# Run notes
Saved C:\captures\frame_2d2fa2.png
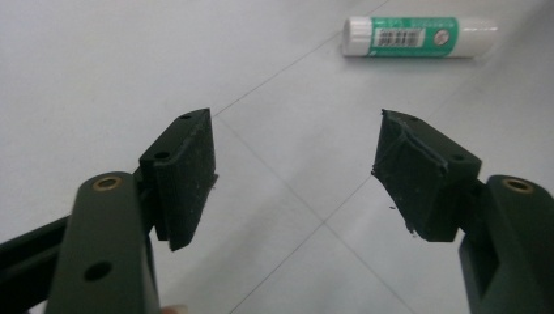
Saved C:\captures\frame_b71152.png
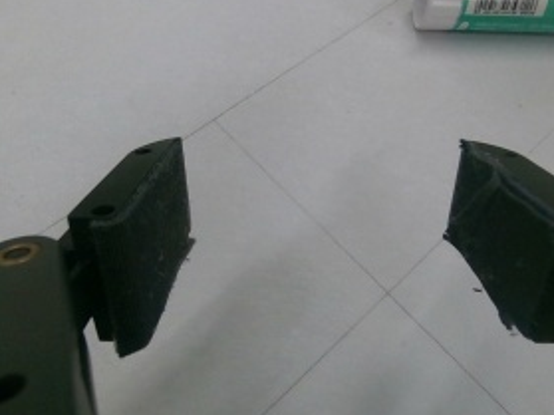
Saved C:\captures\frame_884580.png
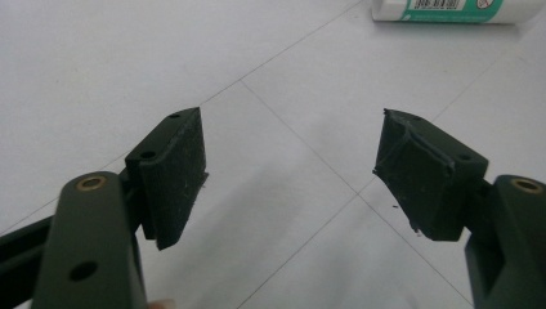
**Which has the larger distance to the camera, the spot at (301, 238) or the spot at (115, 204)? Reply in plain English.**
The spot at (301, 238) is the farther one.

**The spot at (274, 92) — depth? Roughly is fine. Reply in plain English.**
Approximately 16 cm.

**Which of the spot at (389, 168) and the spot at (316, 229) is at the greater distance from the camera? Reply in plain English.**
The spot at (316, 229) is the more distant one.

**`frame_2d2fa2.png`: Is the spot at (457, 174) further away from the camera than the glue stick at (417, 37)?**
nope

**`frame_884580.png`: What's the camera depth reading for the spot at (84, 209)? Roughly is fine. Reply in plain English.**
Close to 6 cm.

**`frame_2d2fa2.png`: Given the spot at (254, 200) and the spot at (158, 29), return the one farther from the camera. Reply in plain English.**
I'd go with the spot at (158, 29).

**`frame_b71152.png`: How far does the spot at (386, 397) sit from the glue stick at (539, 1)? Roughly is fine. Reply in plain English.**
Somewhere around 16 cm.

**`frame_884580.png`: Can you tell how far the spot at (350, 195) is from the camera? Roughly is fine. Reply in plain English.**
It's roughly 13 cm from the lens.

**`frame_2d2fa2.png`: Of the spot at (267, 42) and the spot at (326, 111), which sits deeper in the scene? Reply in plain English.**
The farther one is the spot at (267, 42).

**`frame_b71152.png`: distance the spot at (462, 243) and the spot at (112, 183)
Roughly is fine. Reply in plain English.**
Close to 8 cm.

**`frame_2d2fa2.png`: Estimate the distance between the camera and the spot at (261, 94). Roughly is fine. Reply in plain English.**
Somewhere near 19 cm.

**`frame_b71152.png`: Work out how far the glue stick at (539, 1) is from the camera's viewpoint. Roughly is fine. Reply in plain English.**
17 cm from the camera.

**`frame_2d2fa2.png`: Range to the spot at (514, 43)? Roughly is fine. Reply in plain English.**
21 cm or so.

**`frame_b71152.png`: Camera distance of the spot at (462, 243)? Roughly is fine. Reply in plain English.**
10 cm from the camera.

